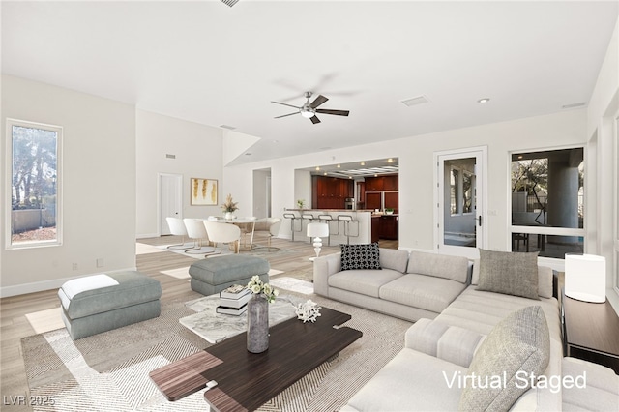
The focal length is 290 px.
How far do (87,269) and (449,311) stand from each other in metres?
5.00

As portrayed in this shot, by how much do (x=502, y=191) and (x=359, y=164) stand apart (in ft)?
12.8

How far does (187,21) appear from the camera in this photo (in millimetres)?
2592

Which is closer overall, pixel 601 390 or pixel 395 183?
pixel 601 390

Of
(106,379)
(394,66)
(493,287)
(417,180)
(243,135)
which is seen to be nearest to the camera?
(106,379)

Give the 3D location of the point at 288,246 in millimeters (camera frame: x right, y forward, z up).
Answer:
(-606, 8320, -1169)

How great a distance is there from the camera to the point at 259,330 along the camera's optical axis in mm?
1777

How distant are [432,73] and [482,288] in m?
2.59

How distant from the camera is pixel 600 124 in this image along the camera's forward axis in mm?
3465

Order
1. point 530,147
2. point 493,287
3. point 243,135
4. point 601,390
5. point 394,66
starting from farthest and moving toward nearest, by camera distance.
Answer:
1. point 243,135
2. point 530,147
3. point 394,66
4. point 493,287
5. point 601,390

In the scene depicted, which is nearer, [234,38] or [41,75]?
[234,38]

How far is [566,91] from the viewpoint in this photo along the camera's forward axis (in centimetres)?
407

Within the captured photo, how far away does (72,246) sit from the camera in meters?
4.25

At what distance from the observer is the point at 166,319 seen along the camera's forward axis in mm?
2992

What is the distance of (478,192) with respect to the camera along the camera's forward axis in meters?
5.91

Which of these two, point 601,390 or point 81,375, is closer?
point 601,390

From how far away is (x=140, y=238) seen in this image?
9.55 m

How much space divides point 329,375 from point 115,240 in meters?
4.28

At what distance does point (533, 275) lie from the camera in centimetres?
254

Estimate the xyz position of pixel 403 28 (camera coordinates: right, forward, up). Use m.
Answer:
(0.88, 2.65, 1.65)

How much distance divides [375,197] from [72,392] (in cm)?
1159

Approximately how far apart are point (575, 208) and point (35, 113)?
8.56 meters

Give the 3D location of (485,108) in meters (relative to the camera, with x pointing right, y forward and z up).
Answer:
(2.96, 4.82, 1.64)
